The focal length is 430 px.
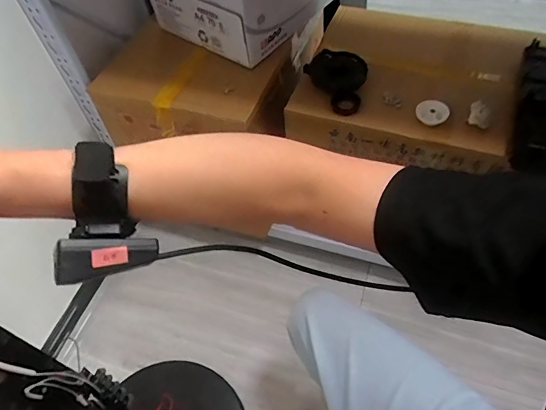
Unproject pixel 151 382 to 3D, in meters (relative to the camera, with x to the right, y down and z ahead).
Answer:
(-0.317, 0.463, 1.131)

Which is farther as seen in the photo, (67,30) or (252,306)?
(252,306)

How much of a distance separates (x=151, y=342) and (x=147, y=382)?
0.507ft

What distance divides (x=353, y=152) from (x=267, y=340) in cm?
61.4

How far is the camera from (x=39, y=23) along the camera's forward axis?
3.191 ft

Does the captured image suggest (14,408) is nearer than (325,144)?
Yes

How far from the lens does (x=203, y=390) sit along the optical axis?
44.97 inches

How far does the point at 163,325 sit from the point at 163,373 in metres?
0.158

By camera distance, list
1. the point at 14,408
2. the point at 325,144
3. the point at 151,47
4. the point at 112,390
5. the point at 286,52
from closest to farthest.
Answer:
the point at 14,408 → the point at 112,390 → the point at 325,144 → the point at 286,52 → the point at 151,47

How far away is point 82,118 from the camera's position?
1.181 m

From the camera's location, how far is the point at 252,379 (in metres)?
1.184

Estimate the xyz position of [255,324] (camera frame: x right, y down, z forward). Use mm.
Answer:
(-51, 349, 1264)

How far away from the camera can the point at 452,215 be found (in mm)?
275

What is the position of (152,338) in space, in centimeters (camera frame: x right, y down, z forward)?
(-35.2, 39.1, 126.9)

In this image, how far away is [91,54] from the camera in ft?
3.666

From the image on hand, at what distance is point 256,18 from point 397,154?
434mm

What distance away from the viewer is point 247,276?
1.337 m

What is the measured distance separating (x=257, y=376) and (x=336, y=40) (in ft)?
3.054

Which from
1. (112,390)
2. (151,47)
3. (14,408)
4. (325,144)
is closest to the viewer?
(14,408)

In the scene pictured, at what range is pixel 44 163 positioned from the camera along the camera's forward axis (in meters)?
0.286

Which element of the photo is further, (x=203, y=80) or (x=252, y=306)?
(x=252, y=306)

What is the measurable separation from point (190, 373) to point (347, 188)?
3.247ft

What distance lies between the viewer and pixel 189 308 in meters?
1.294
